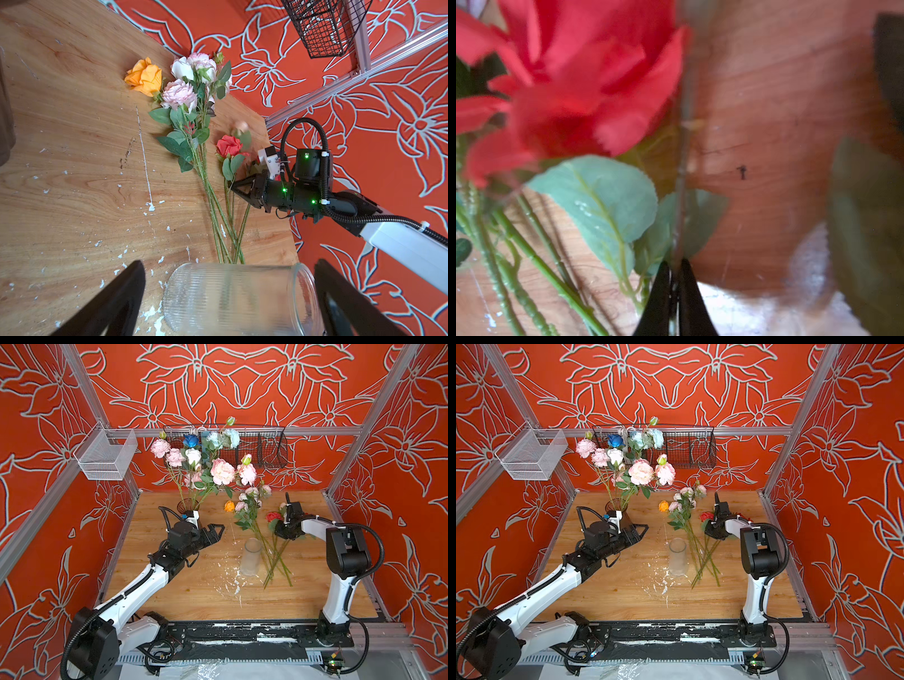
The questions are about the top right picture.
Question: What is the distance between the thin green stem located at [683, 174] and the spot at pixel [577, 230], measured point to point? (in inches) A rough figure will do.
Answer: 3in

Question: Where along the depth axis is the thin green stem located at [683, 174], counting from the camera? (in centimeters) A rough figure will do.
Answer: 9cm

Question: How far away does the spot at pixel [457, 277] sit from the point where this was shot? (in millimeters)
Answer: 193mm

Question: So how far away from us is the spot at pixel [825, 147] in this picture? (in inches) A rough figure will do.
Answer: 3in

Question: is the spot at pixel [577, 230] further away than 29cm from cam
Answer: no

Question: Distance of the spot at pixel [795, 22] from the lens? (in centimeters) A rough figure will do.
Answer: 7cm

